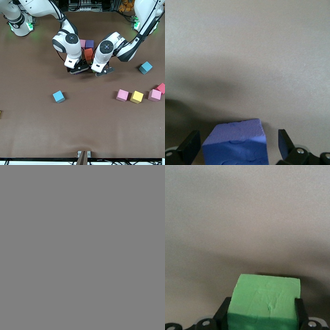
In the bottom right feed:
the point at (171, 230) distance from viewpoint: 8.2 in.
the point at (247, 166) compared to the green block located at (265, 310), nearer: The green block located at (265, 310).
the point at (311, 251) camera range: 7.6 in.
